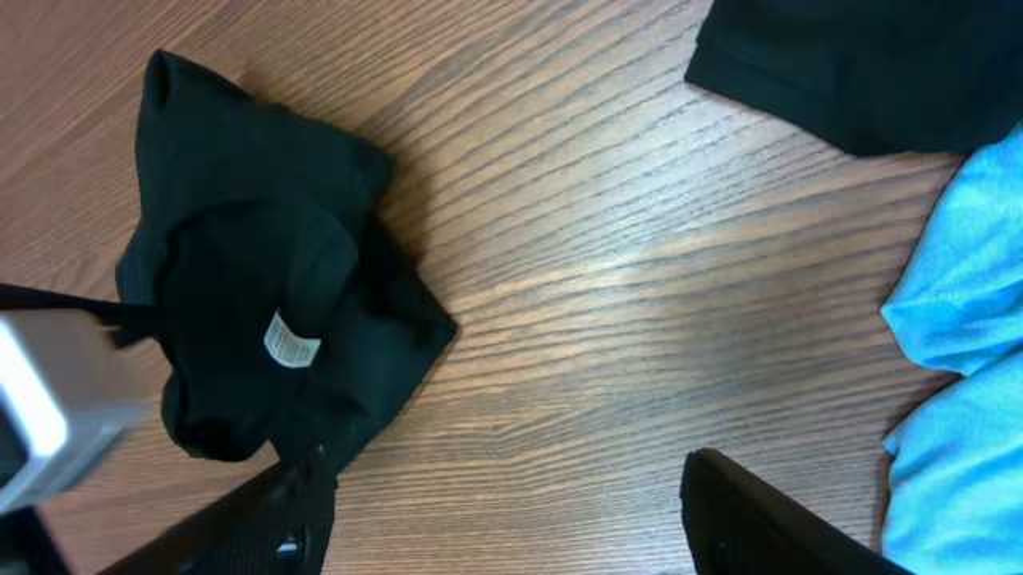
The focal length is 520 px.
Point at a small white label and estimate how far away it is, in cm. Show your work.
Position in the image: (293, 350)
Opposite edges: (268, 329), (313, 361)
Apparent size = sqrt((313 - 268)^2 + (361 - 329)^2) = 55 px
Physical size ≈ 2.9 cm
Depth = focal length * physical size / apparent size = 520 * 2.9 / 55 = 27.4 cm
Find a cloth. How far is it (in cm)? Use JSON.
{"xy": [953, 309], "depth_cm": 19.3}
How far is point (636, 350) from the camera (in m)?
0.249
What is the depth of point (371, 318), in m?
0.266
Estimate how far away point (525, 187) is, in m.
0.259
